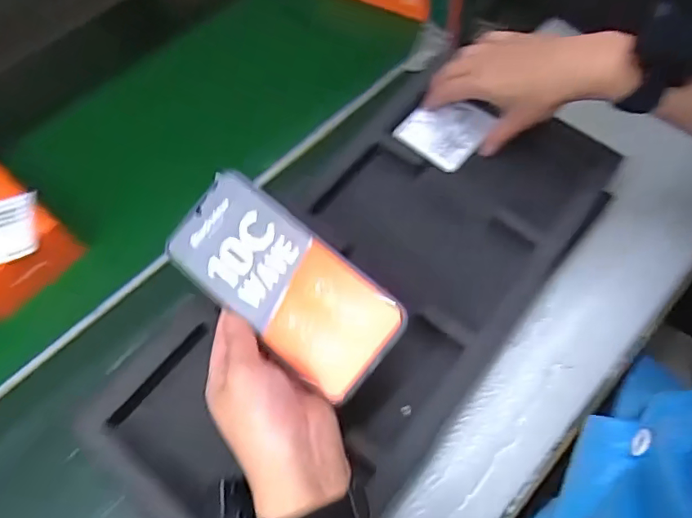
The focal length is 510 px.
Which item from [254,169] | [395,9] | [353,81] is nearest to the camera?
[395,9]

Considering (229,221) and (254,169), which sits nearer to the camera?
(229,221)

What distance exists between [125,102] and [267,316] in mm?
664

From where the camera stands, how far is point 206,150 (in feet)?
3.18

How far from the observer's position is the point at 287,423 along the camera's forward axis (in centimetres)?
29.6

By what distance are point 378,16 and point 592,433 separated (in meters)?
0.60

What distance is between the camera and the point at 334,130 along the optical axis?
58.0 centimetres

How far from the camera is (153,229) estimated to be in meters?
1.04

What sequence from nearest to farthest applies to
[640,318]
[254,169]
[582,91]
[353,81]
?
[582,91]
[640,318]
[353,81]
[254,169]

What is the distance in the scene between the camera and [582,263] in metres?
0.49

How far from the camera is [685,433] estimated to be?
277mm

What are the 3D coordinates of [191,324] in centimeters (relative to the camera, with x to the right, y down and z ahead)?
(-12.7, 5.4, 43.4)

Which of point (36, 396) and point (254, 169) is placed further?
point (254, 169)

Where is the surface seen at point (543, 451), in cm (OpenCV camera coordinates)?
(16.8, 16.4, 42.8)

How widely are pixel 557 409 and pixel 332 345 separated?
0.22 meters

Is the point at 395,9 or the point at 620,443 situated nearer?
the point at 620,443

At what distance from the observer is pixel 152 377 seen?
0.42m

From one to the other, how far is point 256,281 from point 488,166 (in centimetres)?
27.0

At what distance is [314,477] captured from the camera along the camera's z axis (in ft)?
0.95

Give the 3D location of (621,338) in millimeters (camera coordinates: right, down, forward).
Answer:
(254, 74, 458)

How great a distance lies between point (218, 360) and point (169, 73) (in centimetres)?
63.0

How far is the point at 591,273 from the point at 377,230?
8.46 inches

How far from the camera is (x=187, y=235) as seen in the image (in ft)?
1.25
